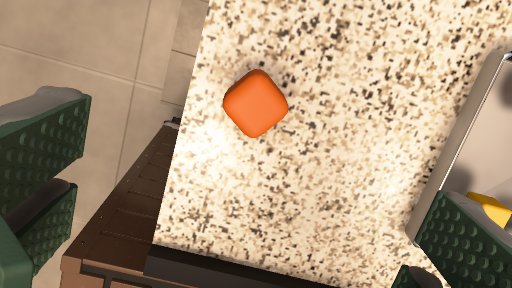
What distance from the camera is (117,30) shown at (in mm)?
1278

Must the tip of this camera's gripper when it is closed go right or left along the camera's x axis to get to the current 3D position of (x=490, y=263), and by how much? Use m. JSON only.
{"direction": "right", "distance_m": 0.061}

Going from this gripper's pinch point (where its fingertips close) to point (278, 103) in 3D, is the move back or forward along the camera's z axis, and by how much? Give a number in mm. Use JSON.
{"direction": "forward", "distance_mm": 246}

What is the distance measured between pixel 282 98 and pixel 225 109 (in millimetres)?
58

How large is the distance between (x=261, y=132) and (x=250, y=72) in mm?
63

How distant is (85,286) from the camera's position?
580 millimetres

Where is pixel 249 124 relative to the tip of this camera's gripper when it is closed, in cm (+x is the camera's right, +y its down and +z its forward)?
(-0.5, -4.2, 25.0)

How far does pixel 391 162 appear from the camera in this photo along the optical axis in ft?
1.488

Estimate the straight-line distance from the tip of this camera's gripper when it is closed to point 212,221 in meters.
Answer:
0.360

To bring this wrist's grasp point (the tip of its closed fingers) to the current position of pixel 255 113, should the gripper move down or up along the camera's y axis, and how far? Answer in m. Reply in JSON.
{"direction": "up", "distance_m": 0.053}

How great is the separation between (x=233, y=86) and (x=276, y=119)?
0.057 metres

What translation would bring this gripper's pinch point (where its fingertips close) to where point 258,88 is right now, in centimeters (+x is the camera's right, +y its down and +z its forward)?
(0.4, -7.6, 23.9)

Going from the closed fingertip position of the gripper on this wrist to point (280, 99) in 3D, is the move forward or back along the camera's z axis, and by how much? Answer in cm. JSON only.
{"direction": "forward", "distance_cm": 24.8}

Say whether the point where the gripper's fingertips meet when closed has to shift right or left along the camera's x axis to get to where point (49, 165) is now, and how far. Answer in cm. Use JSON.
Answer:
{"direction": "left", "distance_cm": 5.1}

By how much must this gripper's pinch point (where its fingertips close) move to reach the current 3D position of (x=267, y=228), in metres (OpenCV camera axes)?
(0.016, 0.084, 0.353)

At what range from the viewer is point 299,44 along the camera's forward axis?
40.8cm

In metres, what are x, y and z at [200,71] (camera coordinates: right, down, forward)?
(-0.060, -0.079, 0.415)

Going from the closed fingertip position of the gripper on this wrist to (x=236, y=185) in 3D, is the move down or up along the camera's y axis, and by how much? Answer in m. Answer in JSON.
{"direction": "down", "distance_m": 0.027}

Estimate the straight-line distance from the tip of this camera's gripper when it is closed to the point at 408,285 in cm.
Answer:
5.8

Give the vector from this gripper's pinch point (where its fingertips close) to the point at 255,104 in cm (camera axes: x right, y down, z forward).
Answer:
(0.1, -6.1, 24.4)
